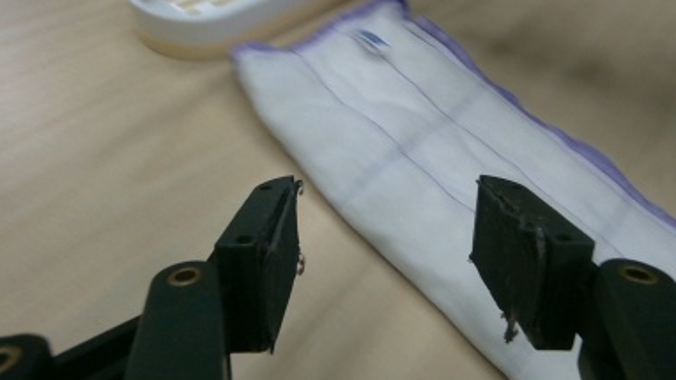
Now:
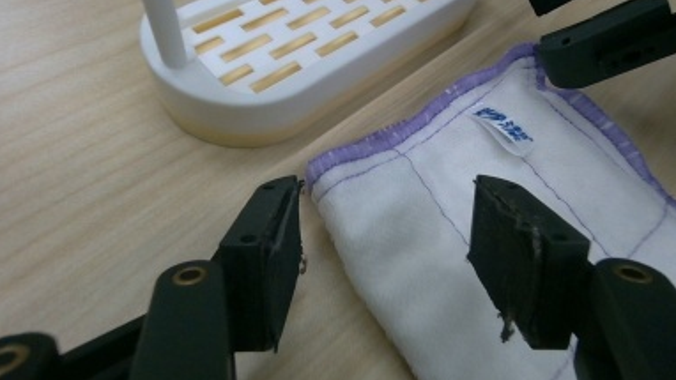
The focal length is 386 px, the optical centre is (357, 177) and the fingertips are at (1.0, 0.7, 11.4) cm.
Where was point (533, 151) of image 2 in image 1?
[391, 52]
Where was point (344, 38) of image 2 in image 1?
out of view
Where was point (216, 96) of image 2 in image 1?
[174, 14]
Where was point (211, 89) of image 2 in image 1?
[171, 11]
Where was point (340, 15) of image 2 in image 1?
out of view
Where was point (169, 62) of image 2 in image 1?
out of view
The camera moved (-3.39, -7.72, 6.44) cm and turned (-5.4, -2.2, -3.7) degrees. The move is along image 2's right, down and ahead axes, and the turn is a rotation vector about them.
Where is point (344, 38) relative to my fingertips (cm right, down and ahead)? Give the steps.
In image 1: out of view, so can't triangulate
Depth ≈ 15.8 cm
Right of the camera = (x − centre x) × depth ÷ focal length = (344 − 357) × 15.8 ÷ 386 = -0.5 cm
Down from the camera = (y − centre y) × depth ÷ focal length = (38 − 177) × 15.8 ÷ 386 = -5.7 cm
Offset = (right, down, depth) − fingertips = (-0.5, -5.7, 15.8) − (1.0, 0.7, 11.4) = (-1.5, -6.4, 4.4) cm
Between the fingers? no
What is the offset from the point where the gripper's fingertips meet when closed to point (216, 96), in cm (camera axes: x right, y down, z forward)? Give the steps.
In image 1: (174, 14)
Lens distortion: small
Without the rotation = (174, 14) rotated by (5.4, 2.2, 3.7) degrees = (196, -39)
Disparity in y = -39 − 96 = -135 px
Pixels from centre = -39 − 177 = -216 px
Depth = (focal length × move down − pixels from centre × move ahead) ÷ disparity = (386 × (-7.72) − (-216) × 6.44) ÷ (-135) = (-2979.92 − (-1391.04)) ÷ (-135) = -1588.88 ÷ (-135) = 11.8 cm
Right of the camera = (x − centre x) × depth ÷ focal length = (216 − 357) × 11.8 ÷ 386 = -4.3 cm
Down from the camera = (y − centre y) × depth ÷ focal length = (96 − 177) × 11.8 ÷ 386 = -2.5 cm
Offset = (right, down, depth) − fingertips = (-4.3, -2.5, 11.8) − (1.0, 0.7, 11.4) = (-5.3, -3.2, 0.4) cm
Between the fingers? no
